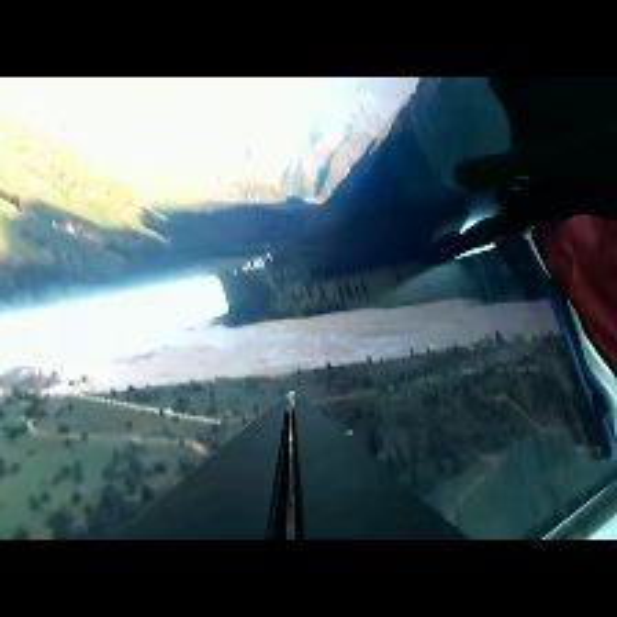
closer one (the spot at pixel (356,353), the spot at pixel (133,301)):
The spot at pixel (133,301).
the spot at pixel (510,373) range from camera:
765 millimetres.
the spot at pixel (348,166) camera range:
684 millimetres.
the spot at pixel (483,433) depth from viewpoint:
716 millimetres.
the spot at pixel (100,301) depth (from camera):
501 millimetres.
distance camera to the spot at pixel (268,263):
600 millimetres.
